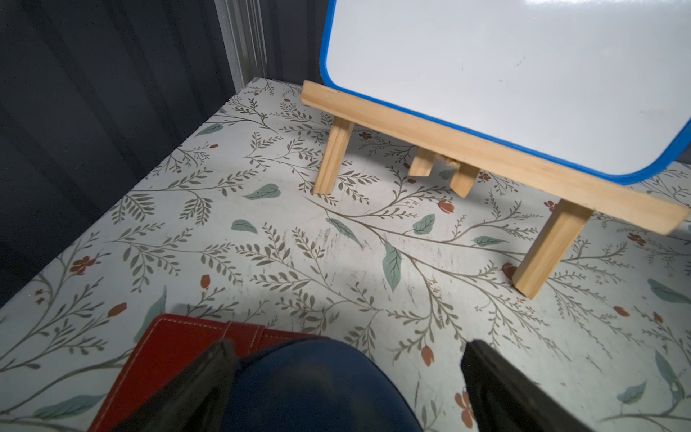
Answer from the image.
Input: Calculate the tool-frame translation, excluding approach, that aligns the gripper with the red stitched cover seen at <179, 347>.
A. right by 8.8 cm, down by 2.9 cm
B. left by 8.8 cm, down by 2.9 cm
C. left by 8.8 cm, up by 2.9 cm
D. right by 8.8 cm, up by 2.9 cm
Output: B
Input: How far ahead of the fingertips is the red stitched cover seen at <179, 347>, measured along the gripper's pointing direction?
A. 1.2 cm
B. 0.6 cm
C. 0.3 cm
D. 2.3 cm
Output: D
